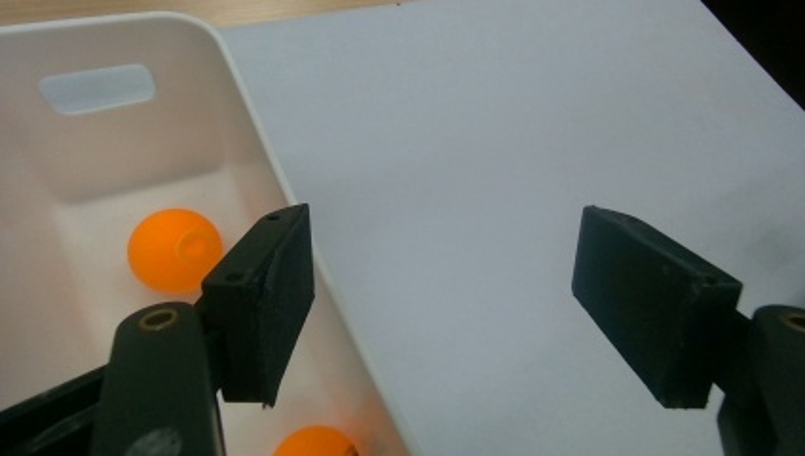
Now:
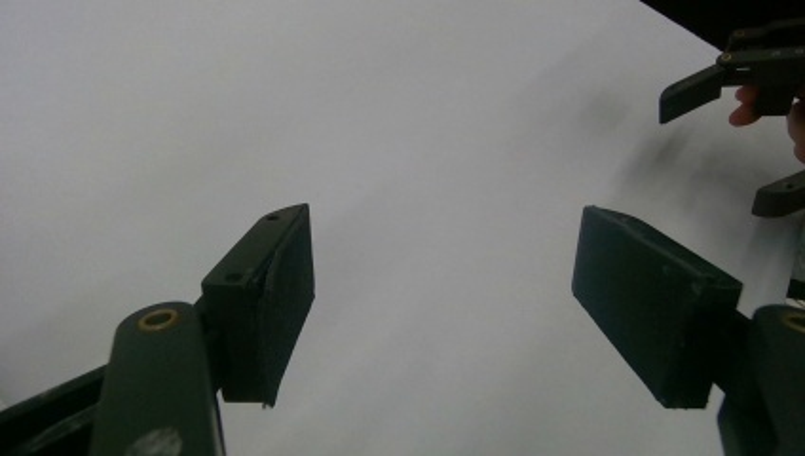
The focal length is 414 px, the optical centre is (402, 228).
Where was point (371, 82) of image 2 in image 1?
[581, 165]
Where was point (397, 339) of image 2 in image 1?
[571, 398]
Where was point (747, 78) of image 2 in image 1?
out of view
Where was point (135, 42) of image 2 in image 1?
[410, 81]
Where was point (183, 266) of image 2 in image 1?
[425, 284]
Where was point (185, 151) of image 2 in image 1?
[436, 186]
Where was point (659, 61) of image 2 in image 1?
out of view
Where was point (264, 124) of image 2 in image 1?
[496, 180]
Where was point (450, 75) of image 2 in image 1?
[647, 175]
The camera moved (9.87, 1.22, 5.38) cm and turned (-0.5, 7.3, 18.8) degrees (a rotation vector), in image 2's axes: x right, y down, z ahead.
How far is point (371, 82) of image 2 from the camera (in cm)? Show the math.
Same point in image 1: (581, 165)
Lens distortion: small
Without the rotation = (581, 165) rotated by (0.5, -7.3, -18.8) degrees = (494, 120)
Shift in x = 494 - 371 = 123 px
Pixels from centre = 494 - 402 = 92 px
Depth = (focal length * move right - pixels from centre * move ahead) / shift = (414 * 9.87 - 92 * 5.38) / 123 = (4086.18 - 494.96) / 123 = 3591.22 / 123 = 29.2 cm
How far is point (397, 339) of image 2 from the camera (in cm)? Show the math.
Same point in image 1: (571, 398)
Lens distortion: small
Without the rotation = (571, 398) rotated by (0.5, -7.3, -18.8) degrees = (555, 334)
Shift in x = 555 - 397 = 158 px
Pixels from centre = 555 - 402 = 153 px
Depth = (focal length * move right - pixels from centre * move ahead) / shift = (414 * 9.87 - 153 * 5.38) / 158 = (4086.18 - 823.14) / 158 = 3263.04 / 158 = 20.7 cm
